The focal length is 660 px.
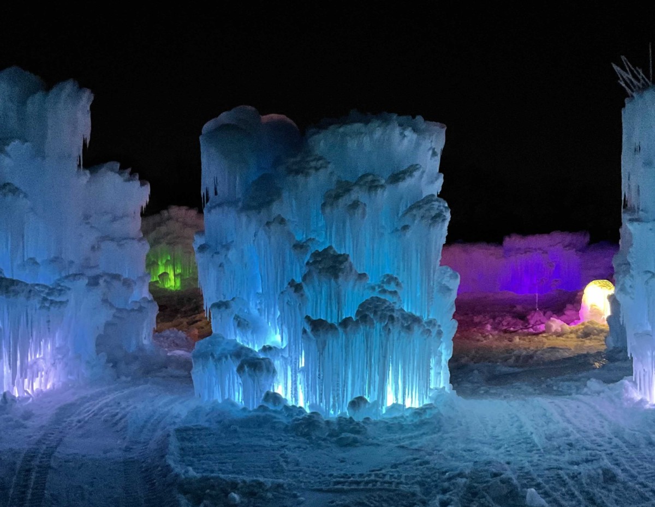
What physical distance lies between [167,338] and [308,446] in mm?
9161

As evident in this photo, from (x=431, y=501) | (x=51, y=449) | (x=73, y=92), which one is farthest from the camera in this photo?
(x=73, y=92)

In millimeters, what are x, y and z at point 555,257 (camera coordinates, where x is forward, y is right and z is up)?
(25609, 8829, -137)

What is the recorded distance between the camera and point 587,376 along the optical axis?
11773mm

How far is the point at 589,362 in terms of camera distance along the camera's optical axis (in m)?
13.5

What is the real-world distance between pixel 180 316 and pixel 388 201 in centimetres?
1280

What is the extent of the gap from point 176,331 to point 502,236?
20.3 metres

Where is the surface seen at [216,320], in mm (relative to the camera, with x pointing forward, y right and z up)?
(9695, -1625, -978)

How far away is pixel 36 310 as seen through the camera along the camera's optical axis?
10.0 m

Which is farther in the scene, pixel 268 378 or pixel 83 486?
pixel 268 378

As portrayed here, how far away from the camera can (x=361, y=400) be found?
8180 millimetres

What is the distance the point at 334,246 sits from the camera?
9.02 metres

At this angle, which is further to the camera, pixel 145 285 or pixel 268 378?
pixel 145 285

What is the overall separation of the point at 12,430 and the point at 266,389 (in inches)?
126

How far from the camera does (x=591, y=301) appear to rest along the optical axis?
19.0 m

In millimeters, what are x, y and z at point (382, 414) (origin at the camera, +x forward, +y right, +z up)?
(8414, 704, -2041)

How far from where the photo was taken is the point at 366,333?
8258 mm

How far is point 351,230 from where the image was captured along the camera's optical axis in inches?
348

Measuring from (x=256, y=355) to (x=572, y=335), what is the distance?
440 inches

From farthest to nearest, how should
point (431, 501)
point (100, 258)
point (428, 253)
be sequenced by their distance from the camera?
point (100, 258)
point (428, 253)
point (431, 501)

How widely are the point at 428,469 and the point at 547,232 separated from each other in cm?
2799

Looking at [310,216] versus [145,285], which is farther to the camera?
[145,285]

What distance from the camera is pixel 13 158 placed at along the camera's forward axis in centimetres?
1089
